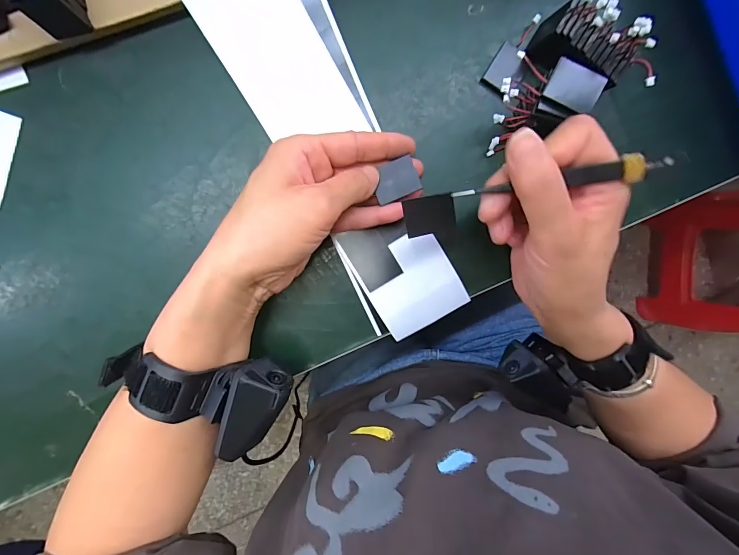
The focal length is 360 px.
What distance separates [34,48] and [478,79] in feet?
0.98

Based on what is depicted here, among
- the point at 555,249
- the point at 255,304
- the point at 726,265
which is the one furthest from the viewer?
the point at 726,265

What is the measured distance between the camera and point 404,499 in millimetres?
217

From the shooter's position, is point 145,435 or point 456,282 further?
point 456,282

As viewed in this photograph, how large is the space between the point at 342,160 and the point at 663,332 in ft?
4.07

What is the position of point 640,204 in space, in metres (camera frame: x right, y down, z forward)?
(0.208, -0.056, 0.273)

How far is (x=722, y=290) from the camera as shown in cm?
102.8

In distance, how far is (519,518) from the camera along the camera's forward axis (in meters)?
0.20

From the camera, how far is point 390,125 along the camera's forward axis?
259mm

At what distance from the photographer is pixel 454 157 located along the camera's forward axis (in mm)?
260

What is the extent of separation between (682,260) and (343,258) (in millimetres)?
1030

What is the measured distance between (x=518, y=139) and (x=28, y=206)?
327mm

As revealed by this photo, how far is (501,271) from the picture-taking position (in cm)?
27.3

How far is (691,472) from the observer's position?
0.779 ft

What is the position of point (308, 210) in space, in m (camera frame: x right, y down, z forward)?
(-0.033, -0.036, 0.192)

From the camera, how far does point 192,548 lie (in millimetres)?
230

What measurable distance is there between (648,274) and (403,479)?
3.572ft

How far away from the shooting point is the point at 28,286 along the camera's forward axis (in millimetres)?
260

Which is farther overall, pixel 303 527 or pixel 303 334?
pixel 303 334

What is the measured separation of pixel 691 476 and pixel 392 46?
0.36 meters

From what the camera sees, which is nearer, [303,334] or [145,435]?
[145,435]

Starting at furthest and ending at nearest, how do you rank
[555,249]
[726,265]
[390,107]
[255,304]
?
[726,265]
[390,107]
[255,304]
[555,249]

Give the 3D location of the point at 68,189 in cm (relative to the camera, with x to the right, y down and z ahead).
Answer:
(-21.5, -6.3, 25.4)
